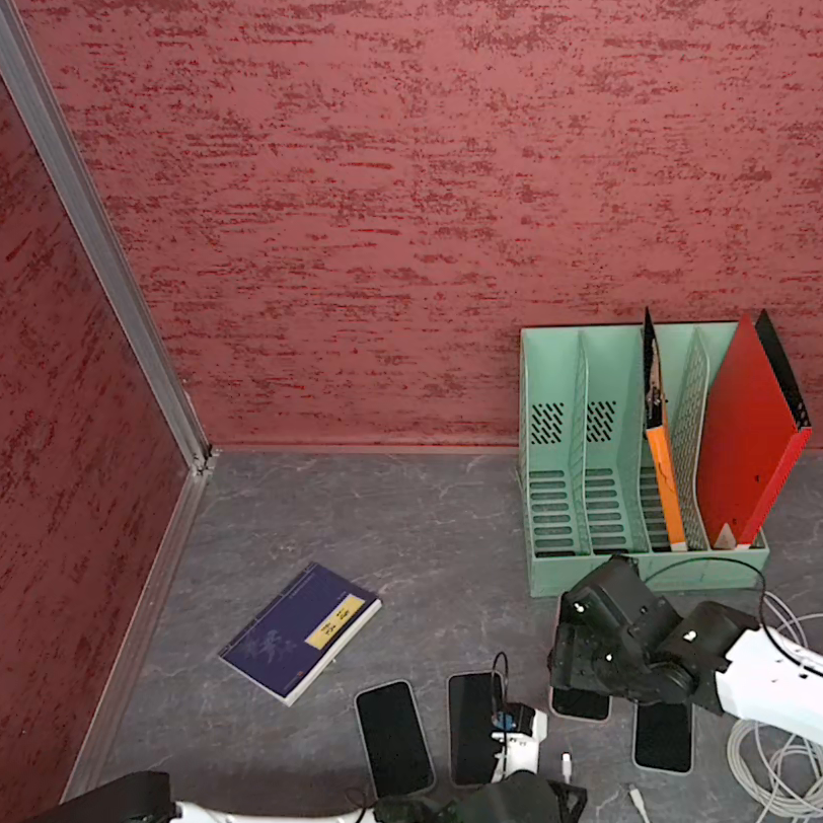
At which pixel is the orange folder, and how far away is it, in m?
(653, 379), 0.901 m
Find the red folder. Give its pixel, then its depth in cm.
(744, 430), 99.9 cm
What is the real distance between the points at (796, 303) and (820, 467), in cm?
30.1
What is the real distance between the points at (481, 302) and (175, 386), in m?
0.50
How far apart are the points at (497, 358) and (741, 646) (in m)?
0.68
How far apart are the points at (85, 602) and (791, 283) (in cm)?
104.3
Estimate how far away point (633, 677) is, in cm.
67.2
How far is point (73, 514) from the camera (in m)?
0.92
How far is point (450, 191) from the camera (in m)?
0.92
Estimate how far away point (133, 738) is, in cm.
92.4
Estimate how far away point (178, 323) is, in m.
1.08
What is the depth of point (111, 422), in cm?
102.3
